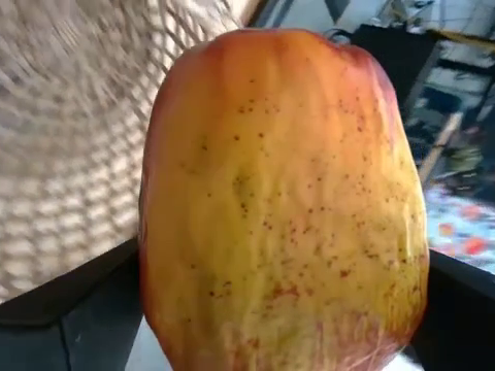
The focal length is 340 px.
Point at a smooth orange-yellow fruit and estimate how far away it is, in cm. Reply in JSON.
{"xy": [282, 196], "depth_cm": 6.7}
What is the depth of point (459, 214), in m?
3.643
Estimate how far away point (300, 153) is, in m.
0.068
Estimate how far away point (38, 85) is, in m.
0.317
